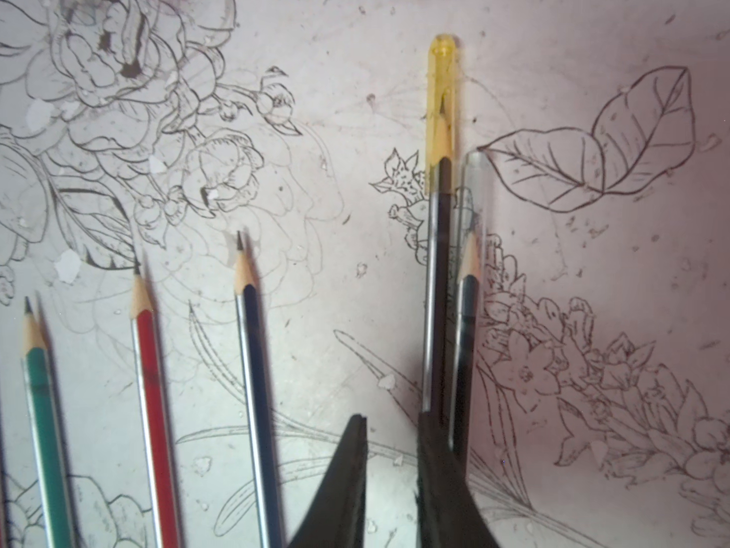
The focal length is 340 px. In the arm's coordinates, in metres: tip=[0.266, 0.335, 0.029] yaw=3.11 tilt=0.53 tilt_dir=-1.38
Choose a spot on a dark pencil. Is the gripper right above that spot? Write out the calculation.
Dark pencil: at (247, 293)
Going straight down, the gripper lands at: (399, 406)
Offset right in the picture ≈ -0.051 m
Offset up in the picture ≈ 0.035 m
Picture right, in the arm's axes = (cos(yaw), sin(yaw)) = (cos(3.11), sin(3.11)) = (-1.000, 0.032)
Picture up, in the arm's axes = (-sin(yaw), cos(yaw)) = (-0.032, -1.000)
Move = offset right × picture right + offset up × picture up = -0.051 × (-1.000, 0.032) + 0.035 × (-0.032, -1.000) = (0.050, -0.037) m
New position = tip + move = (0.266, 0.335) + (0.050, -0.037) = (0.316, 0.298) m
Length of the move = √(0.050² + (-0.037)²) = 0.062 m
Lined up (within 0.02 m)? 0.062 ≥ 0.02, so no
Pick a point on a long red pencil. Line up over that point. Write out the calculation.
Long red pencil: at (144, 318)
Going straight down, the gripper lands at: (399, 406)
Offset right in the picture ≈ -0.092 m
Offset up in the picture ≈ 0.026 m
Picture right, in the arm's axes = (cos(yaw), sin(yaw)) = (cos(3.11), sin(3.11)) = (-1.000, 0.032)
Picture up, in the arm's axes = (-sin(yaw), cos(yaw)) = (-0.032, -1.000)
Move = offset right × picture right + offset up × picture up = -0.092 × (-1.000, 0.032) + 0.026 × (-0.032, -1.000) = (0.091, -0.029) m
New position = tip + move = (0.266, 0.335) + (0.091, -0.029) = (0.357, 0.306) m
Length of the move = √(0.091² + (-0.029)²) = 0.096 m
Already lined up (within 0.02 m)? 0.096 ≥ 0.02, so no
